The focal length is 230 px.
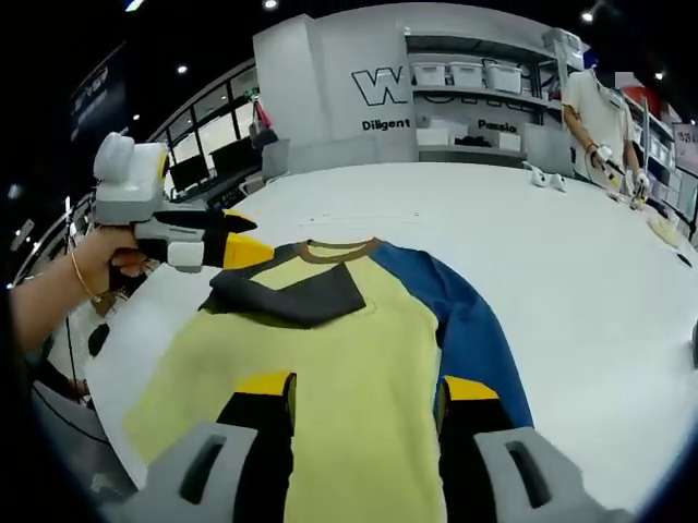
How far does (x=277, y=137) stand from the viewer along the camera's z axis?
219.3 cm

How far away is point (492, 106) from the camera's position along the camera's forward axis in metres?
1.736

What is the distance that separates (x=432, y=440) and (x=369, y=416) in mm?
55

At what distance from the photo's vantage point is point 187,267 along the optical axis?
0.481 ft

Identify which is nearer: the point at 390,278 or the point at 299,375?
the point at 299,375

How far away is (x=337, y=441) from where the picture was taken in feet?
0.473

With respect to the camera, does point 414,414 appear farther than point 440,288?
No

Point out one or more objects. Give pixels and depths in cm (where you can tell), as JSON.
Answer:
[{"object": "big white bench", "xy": [567, 282]}, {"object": "dark sleeve", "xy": [292, 292], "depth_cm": 29.7}, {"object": "blue sleeve", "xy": [464, 328], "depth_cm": 20.1}]

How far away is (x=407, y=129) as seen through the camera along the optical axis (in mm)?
2151

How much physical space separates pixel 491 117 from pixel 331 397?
286.7cm

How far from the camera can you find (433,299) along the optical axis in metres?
0.241

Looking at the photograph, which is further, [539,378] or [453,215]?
[453,215]

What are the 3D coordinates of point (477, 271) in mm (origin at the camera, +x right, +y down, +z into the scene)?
(155, -2, 283)

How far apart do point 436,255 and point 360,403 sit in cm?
23.3

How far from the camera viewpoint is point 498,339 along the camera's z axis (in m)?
0.183

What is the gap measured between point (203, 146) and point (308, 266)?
14.779 ft

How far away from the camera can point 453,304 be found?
0.224 m

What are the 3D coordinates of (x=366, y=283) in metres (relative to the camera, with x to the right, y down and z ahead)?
(0.006, 0.014, 0.291)
